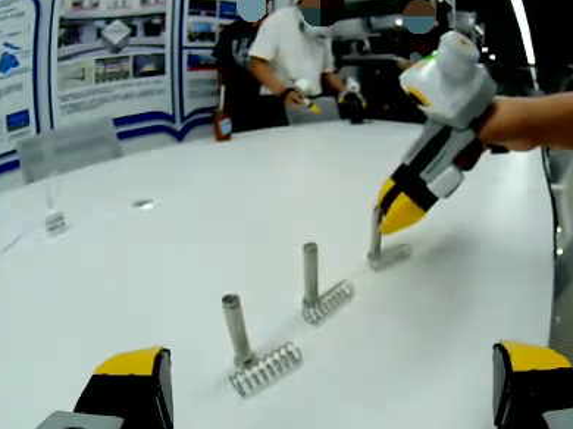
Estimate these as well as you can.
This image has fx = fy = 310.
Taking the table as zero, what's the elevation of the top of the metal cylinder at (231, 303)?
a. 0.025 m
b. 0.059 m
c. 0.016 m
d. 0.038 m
b
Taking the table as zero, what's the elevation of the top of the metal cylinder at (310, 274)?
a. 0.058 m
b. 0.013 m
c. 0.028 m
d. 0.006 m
a
